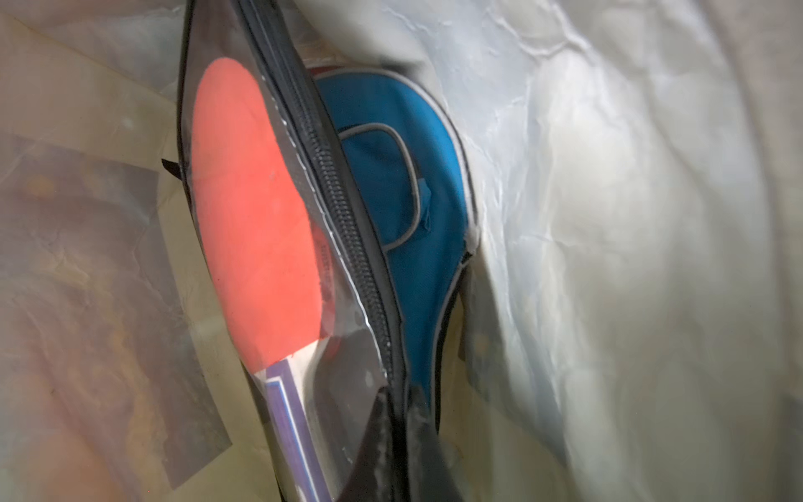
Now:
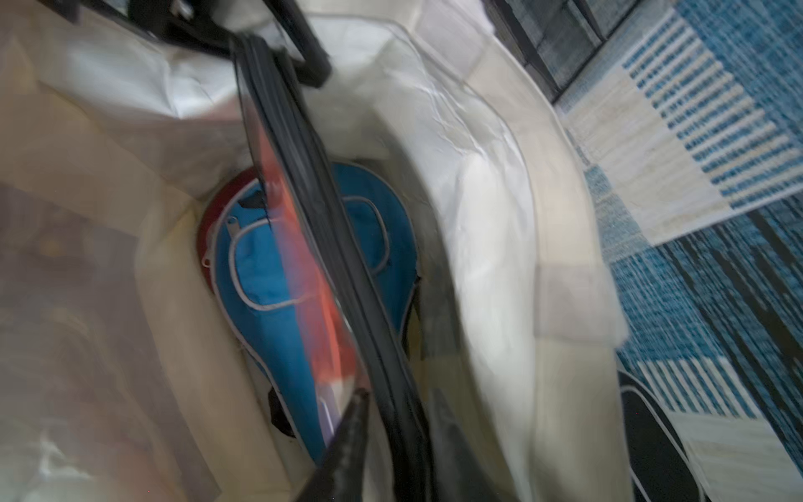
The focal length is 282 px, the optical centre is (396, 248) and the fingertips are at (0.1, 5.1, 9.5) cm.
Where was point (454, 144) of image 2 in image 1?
[521, 38]
